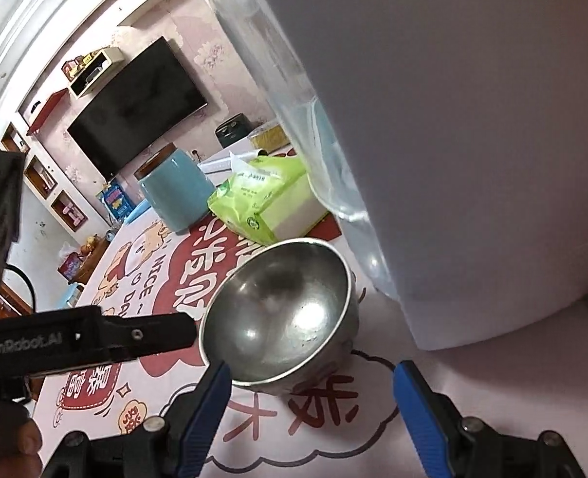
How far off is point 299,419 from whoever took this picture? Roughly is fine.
7 inches
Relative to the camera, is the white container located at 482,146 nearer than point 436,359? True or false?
True
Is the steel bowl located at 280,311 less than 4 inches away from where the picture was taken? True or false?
False
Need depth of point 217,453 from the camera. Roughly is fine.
7 inches
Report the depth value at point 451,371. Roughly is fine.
6 inches
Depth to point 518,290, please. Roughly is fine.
4 inches
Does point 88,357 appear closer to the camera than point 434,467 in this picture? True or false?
False
